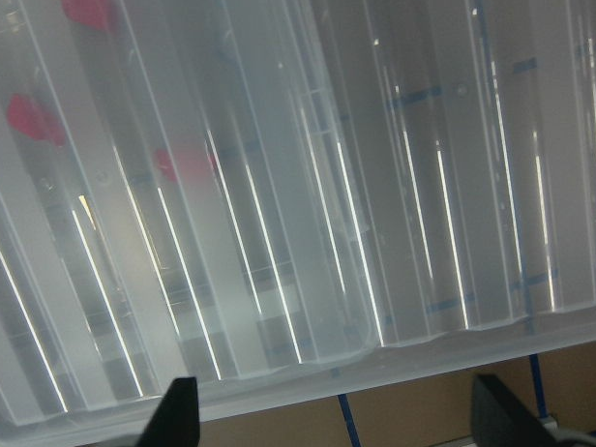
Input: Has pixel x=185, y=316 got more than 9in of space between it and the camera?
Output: Yes
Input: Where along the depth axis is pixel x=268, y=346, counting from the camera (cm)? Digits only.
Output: 34.0
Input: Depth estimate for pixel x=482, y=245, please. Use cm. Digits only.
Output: 31.5
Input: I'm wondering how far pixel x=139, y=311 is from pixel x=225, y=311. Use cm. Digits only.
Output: 6.4
